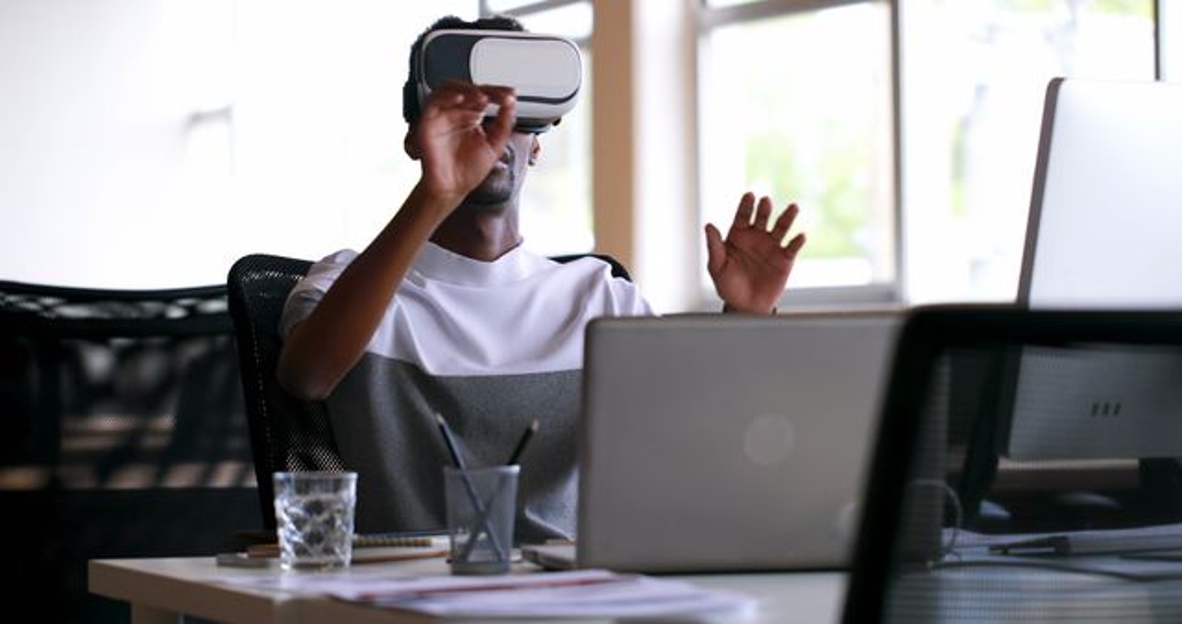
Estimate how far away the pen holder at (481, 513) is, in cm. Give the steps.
Edge pixels: (481, 467), (481, 574)
Physical size parallel to the image plane ≈ 10.2 cm
Size in pixels = 574 - 467 = 107 px
Focal length ≈ 2910 px
Distance = focal length × physical size / size in pixels = 2910 × 10.2 / 107 = 277.4 cm
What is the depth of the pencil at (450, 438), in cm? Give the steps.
Edge pixels: (439, 413), (461, 470)
Physical size parallel to the image plane ≈ 5.9 cm
Size in pixels = √((461 - 439)² + (470 - 413)²) = 61 px
Distance = focal length × physical size / size in pixels = 2910 × 5.9 / 61 = 281.5 cm
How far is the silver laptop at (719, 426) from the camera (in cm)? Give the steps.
Edge pixels: (581, 442), (872, 442)
Physical size parallel to the image plane ≈ 26.8 cm
Size in pixels = 872 - 581 = 291 px
Distance = focal length × physical size / size in pixels = 2910 × 26.8 / 291 = 268.0 cm
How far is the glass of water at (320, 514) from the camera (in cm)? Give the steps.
Edge pixels: (317, 471), (317, 569)
Physical size parallel to the image plane ≈ 9.7 cm
Size in pixels = 569 - 471 = 98 px
Distance = focal length × physical size / size in pixels = 2910 × 9.7 / 98 = 288.0 cm
